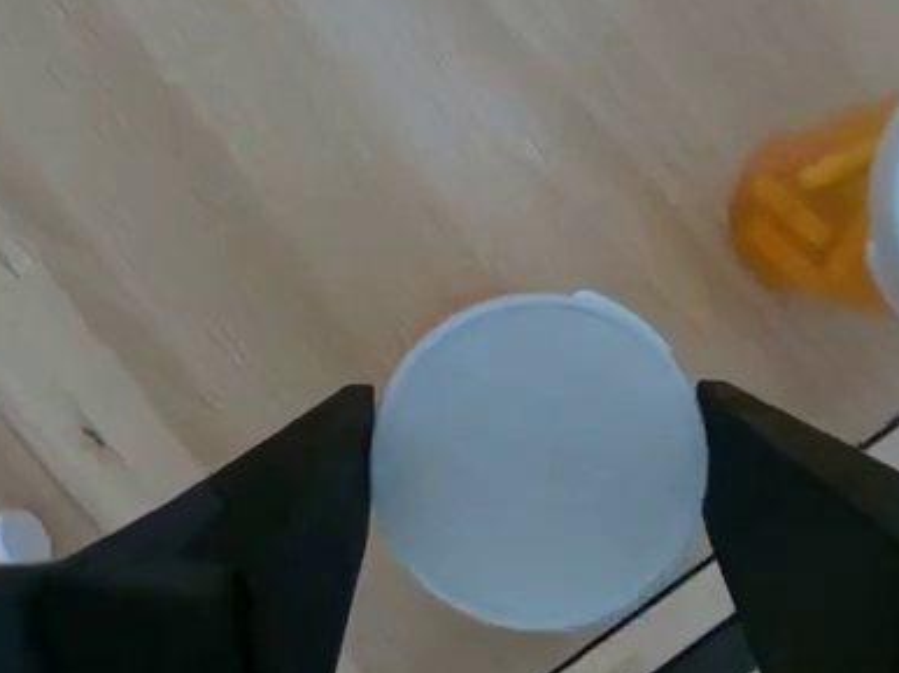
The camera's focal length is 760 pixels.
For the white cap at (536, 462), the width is 4.2 cm.
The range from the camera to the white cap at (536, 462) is 9.2 cm.
